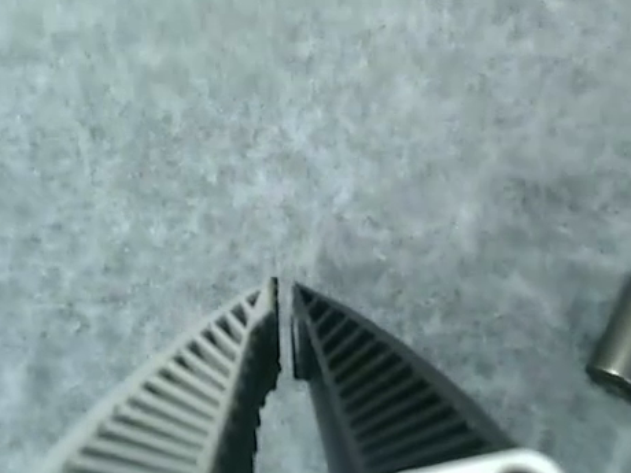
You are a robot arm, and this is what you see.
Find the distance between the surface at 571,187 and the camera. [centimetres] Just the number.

17.1

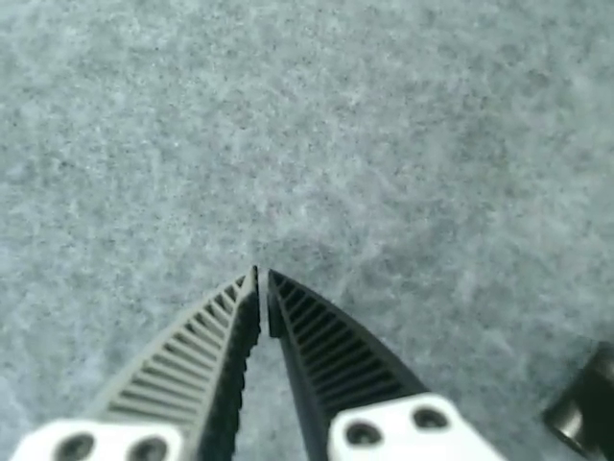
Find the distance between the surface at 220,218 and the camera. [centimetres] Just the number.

16.5

